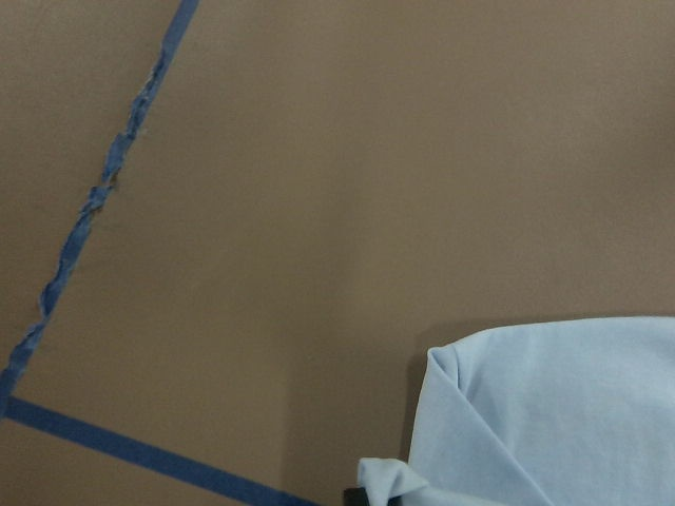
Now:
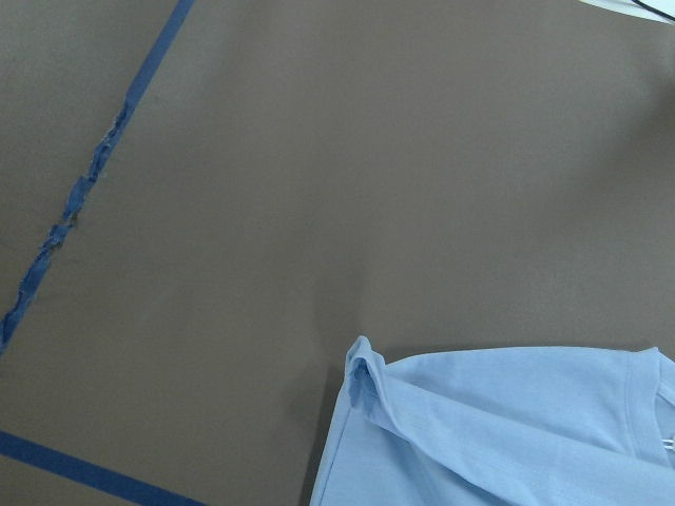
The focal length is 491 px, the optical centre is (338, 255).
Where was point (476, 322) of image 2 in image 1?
[552, 291]
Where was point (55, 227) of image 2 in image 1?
[94, 189]
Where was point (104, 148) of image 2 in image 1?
[142, 101]
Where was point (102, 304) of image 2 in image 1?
[148, 272]
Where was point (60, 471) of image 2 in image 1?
[111, 450]
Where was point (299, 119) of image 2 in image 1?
[353, 68]
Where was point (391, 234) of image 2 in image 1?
[458, 195]
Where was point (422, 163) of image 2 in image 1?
[490, 116]
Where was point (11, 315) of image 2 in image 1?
[52, 285]
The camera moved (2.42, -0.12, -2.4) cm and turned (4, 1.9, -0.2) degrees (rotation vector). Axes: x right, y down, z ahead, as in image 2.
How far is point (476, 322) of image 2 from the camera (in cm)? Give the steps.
Same point in image 1: (552, 291)
Lens distortion: small
Without the rotation = (552, 291) rotated by (-4, -1.9, 0.2) degrees = (534, 326)
Disparity in x = 534 - 476 = 58 px
Pixels from centre = 534 - 338 = 196 px
Depth = (focal length * move right - pixels from centre * move ahead) / disparity = (491 * 2.42 - 196 * (-2.4)) / 58 = (1188.22 - (-470.4)) / 58 = 1658.62 / 58 = 28.6 cm
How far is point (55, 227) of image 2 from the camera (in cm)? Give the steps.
Same point in image 1: (94, 189)
Lens distortion: small
Without the rotation = (94, 189) rotated by (-4, -1.9, 0.2) degrees = (75, 222)
Disparity in x = 75 - 55 = 20 px
Pixels from centre = 75 - 338 = -263 px
Depth = (focal length * move right - pixels from centre * move ahead) / disparity = (491 * 2.42 - (-263) * (-2.4)) / 20 = (1188.22 - 631.2) / 20 = 557.02 / 20 = 27.9 cm
